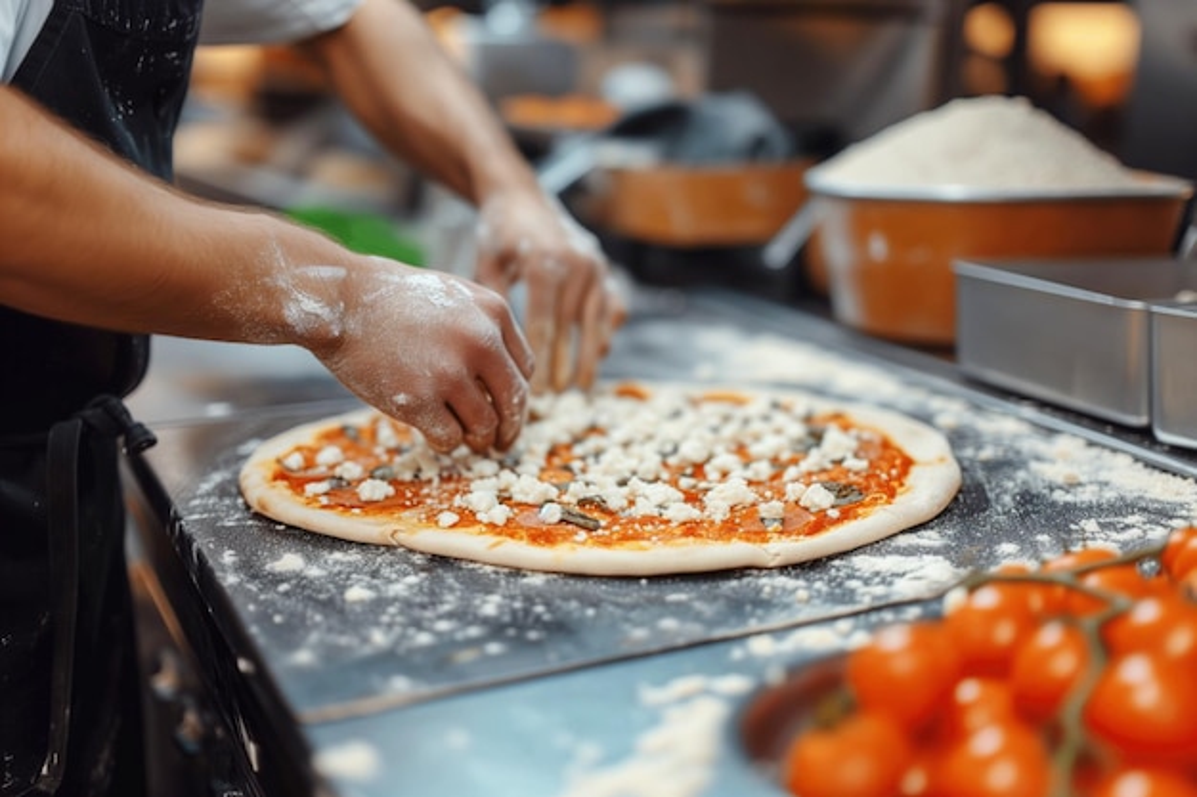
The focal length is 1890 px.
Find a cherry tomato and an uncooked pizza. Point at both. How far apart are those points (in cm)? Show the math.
Cherry tomato: at (905, 671), depth ≈ 61.8 cm
Uncooked pizza: at (620, 480), depth ≈ 88.4 cm
Offset in the image plane ≈ 10.3 cm
Depth offset = 88.4 - 61.8 = 26.6 cm
Total distance = √(offset in the image plane² + depth offset²) = √(10.3² + 26.6²) = 28.5 cm
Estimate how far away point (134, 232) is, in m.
0.722
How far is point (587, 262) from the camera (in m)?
1.042
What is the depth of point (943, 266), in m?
1.117
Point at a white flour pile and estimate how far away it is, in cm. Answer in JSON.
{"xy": [976, 153], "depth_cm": 112.3}
